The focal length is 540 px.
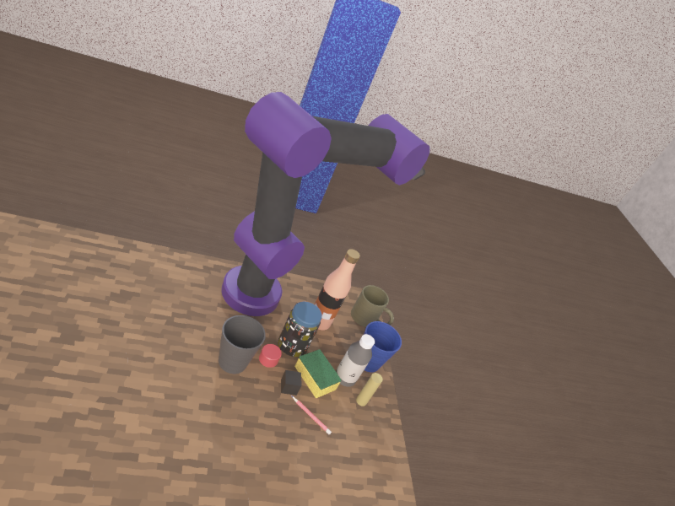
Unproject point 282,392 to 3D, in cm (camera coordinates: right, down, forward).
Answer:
(-11.7, 29.5, 113.9)

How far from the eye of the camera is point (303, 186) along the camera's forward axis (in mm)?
2937

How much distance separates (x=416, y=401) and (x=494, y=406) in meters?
0.410

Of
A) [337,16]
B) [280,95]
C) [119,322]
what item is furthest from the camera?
[337,16]

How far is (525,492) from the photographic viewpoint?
2.154 m

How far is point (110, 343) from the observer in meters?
1.083

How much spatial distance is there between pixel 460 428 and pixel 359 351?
1.328m

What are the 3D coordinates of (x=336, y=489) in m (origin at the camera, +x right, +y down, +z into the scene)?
(-0.002, 0.450, 1.024)

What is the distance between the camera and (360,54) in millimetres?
2478

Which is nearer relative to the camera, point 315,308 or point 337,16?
point 315,308

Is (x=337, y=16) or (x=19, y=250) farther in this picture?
(x=337, y=16)

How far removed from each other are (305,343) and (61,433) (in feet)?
1.629

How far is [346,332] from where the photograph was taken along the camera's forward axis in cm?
134.0

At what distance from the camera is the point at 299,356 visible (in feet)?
4.009

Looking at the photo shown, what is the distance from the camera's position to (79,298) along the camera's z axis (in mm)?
1136

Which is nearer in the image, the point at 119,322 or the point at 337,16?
the point at 119,322

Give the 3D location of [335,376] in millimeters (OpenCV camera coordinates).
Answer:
(-5, 270, 1176)

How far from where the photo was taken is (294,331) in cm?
116.8

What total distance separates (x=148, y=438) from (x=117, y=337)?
234 mm

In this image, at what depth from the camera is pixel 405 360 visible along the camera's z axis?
8.067 ft

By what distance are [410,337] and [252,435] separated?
1.623 metres

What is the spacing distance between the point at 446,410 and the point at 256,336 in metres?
1.443

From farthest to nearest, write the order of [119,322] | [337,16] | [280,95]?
[337,16] → [119,322] → [280,95]
